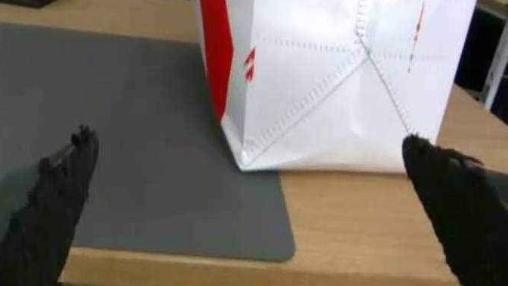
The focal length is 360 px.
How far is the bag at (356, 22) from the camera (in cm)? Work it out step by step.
True size ~ 23.4 cm
Opposite edges: (199, 22), (469, 22)
Size in the image = 469 - 199 = 270 px
Distance = focal length * true size / size in the image = 360 * 23.4 / 270 = 31.2 cm
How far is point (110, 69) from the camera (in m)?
0.451
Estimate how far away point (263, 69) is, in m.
0.294
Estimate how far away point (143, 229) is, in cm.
25.7
